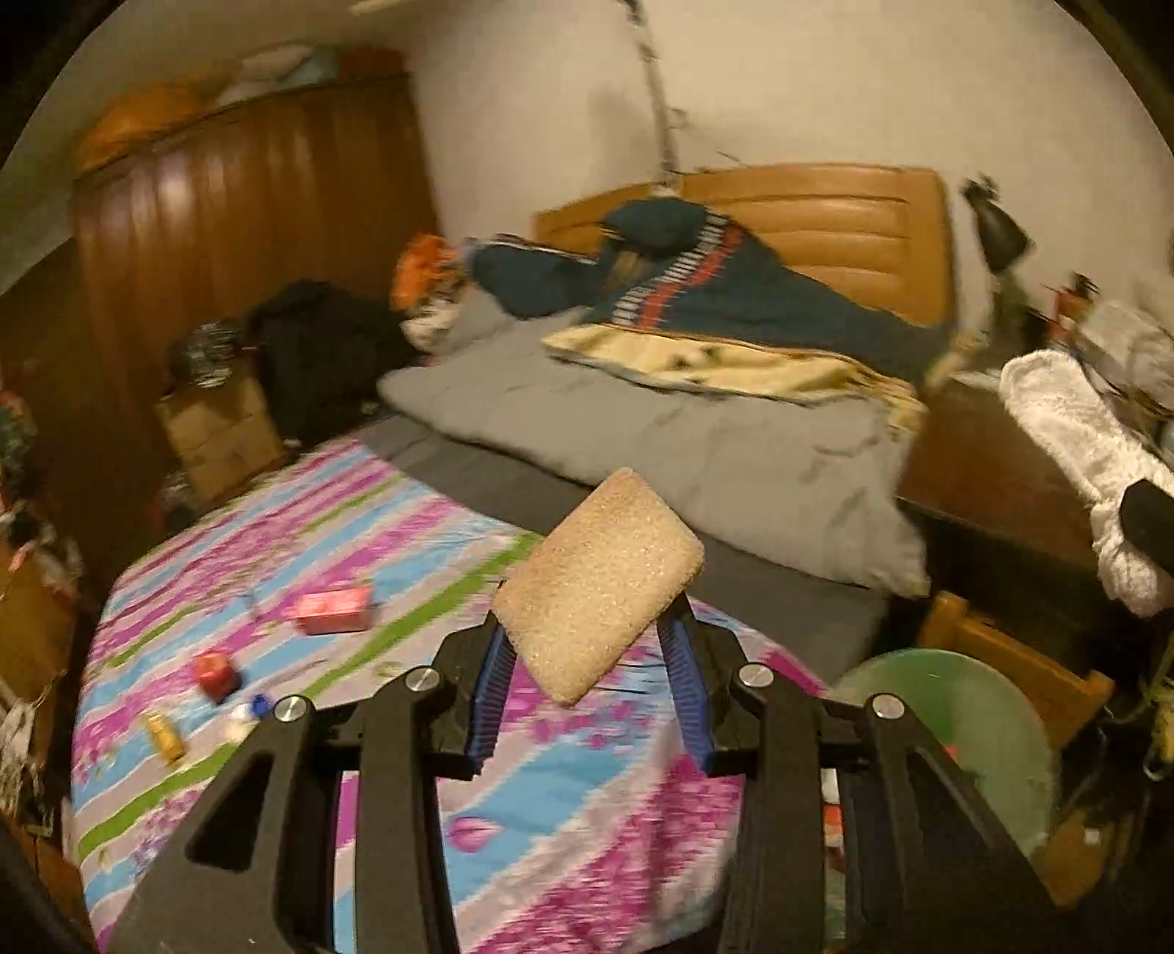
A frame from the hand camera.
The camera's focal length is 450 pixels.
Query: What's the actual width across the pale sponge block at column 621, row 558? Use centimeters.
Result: 3.0 cm
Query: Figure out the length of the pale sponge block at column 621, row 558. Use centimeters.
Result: 4.8 cm
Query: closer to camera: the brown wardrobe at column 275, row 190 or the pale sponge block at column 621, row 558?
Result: the pale sponge block
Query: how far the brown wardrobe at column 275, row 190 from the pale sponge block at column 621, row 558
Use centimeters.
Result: 241.8 cm
